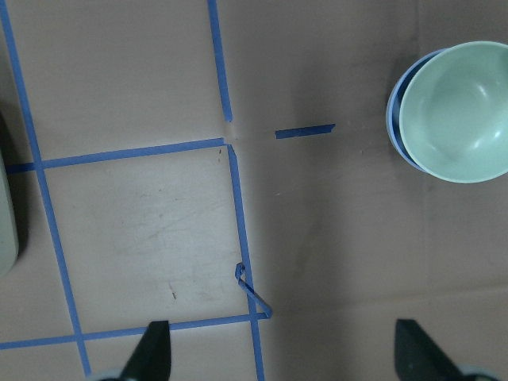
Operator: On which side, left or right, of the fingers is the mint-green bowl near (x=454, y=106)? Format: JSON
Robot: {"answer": "right"}
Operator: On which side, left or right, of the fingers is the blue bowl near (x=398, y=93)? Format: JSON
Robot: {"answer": "right"}
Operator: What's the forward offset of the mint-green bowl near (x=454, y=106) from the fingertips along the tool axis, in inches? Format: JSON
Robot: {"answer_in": 11.3}
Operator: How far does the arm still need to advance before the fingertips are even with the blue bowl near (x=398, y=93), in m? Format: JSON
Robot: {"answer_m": 0.251}
